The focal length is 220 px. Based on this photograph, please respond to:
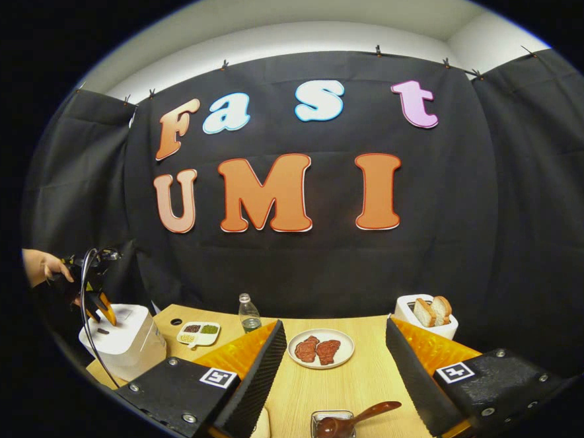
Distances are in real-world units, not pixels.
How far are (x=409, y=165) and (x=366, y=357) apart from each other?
2.462ft

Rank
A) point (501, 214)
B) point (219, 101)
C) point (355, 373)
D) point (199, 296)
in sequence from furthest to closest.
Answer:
point (199, 296)
point (219, 101)
point (501, 214)
point (355, 373)

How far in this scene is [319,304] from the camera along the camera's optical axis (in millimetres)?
779

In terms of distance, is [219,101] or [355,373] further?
[219,101]

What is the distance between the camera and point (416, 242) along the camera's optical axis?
67.8 centimetres

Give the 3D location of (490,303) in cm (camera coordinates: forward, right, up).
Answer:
(51.4, 81.3, -40.6)

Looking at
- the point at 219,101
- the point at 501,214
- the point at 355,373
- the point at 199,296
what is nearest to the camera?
the point at 355,373

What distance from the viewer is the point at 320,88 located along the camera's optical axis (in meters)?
0.701

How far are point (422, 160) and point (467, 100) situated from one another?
498 millimetres

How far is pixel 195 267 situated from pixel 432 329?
3.153 feet

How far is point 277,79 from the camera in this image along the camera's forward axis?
74.0cm

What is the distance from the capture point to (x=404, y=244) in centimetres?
68.9

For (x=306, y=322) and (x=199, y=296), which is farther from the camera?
(x=199, y=296)

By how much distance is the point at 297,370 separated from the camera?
43.4 cm

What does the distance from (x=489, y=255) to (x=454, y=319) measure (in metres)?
0.525

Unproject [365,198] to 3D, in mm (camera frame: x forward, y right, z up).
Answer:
(710, 256, 84)

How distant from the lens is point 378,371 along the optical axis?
37.1cm

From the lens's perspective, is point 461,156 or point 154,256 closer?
point 461,156

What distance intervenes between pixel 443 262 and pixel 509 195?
1.449 ft

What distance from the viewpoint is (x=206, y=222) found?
0.854m

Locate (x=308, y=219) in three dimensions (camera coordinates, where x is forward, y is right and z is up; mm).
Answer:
(753, 60, 0)

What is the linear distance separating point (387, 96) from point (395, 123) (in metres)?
0.156

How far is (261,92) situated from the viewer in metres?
0.758
